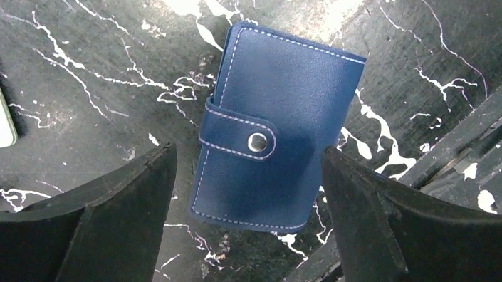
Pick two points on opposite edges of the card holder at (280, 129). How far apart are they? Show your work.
Physical size: about 10.6 cm
Edges: (239, 228), (299, 38)
Size in pixels = sqrt((299 - 239)^2 + (228 - 38)^2) = 199 px
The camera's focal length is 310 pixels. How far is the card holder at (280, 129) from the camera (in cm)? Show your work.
Distance = focal length * physical size / size in pixels = 310 * 10.6 / 199 = 16.5 cm
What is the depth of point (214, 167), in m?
0.157
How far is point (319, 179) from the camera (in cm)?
17.0
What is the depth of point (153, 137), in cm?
17.7
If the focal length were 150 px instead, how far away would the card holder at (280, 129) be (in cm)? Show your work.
Distance = focal length * physical size / size in pixels = 150 * 10.6 / 199 = 8.0 cm
